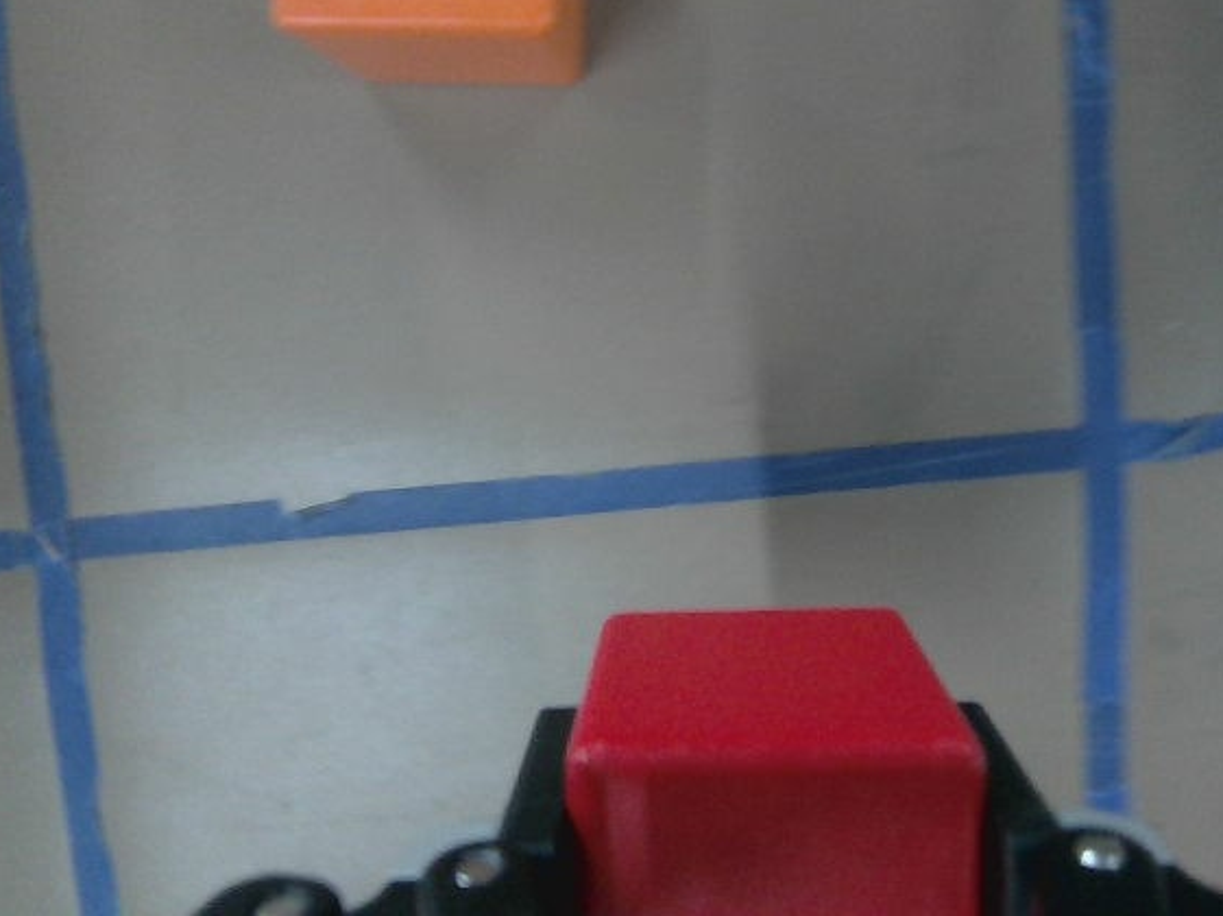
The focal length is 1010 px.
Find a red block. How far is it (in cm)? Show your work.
Position in the image: (772, 762)
Endpoints: (567, 763), (984, 763)
Size in the image = 984 − 567 = 417 px
Physical size ≈ 5.2 cm
Depth = focal length × physical size ÷ size in the image = 1010 × 5.2 ÷ 417 = 12.6 cm
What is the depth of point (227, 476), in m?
0.234
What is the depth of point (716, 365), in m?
0.231
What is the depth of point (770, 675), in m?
0.144
